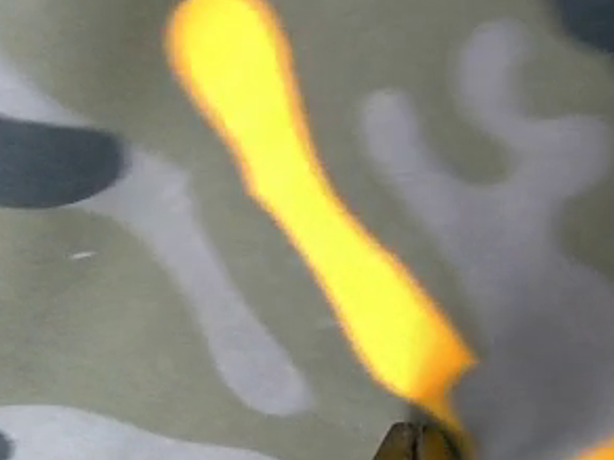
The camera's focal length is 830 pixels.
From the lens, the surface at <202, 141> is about fifteen centimetres away.
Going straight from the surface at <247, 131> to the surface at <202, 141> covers one centimetre.
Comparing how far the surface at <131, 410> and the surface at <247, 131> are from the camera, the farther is the surface at <131, 410>.
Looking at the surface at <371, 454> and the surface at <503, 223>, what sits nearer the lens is the surface at <503, 223>.
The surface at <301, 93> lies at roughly fourteen centimetres from the camera.
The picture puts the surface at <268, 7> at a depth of fourteen centimetres.
